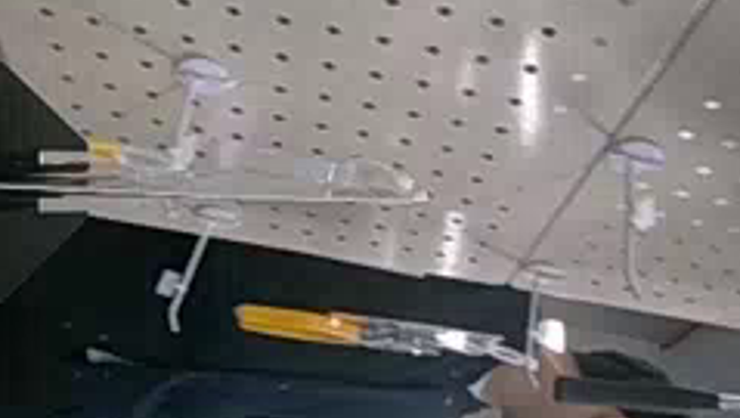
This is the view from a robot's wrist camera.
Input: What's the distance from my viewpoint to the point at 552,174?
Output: The depth is 46.9cm.
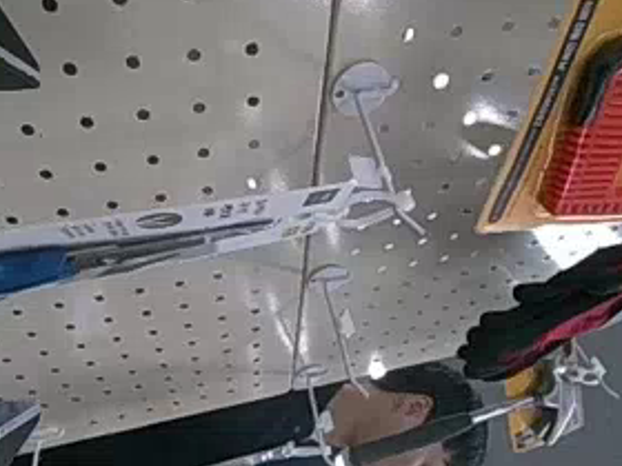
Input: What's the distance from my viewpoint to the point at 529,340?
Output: The depth is 35.5cm.
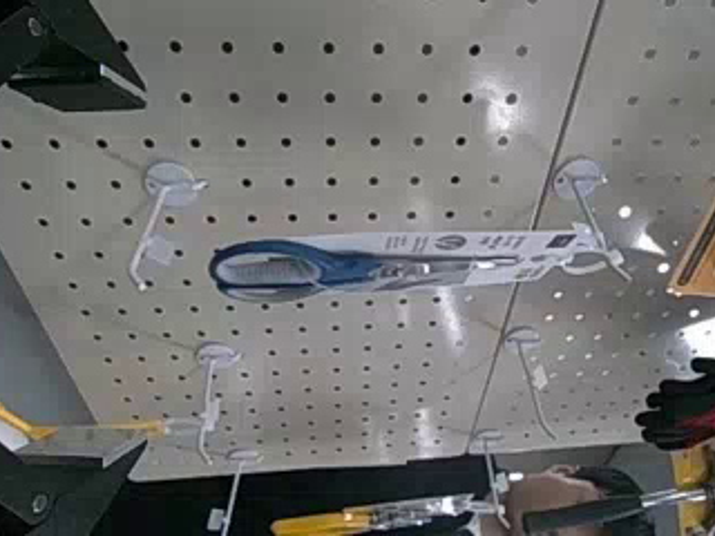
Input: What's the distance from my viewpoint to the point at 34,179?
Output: The depth is 32.5cm.
